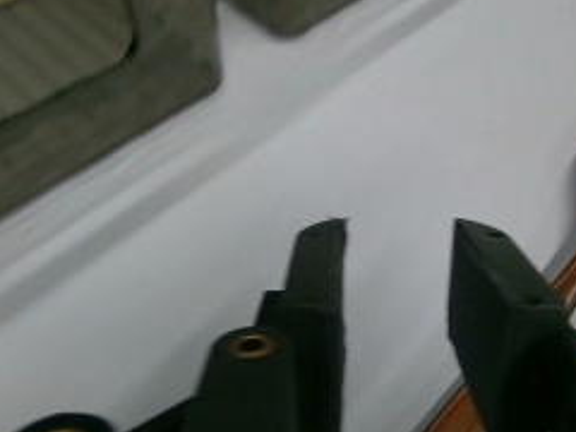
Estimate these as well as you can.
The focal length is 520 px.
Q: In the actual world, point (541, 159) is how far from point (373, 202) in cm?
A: 7.1
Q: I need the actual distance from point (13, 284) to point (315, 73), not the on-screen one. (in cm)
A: 13.2
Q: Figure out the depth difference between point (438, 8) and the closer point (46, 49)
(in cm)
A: 3.2
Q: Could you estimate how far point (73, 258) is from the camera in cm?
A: 16.8
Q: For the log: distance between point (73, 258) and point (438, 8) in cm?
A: 19.0
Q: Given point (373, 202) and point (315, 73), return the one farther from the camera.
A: point (315, 73)
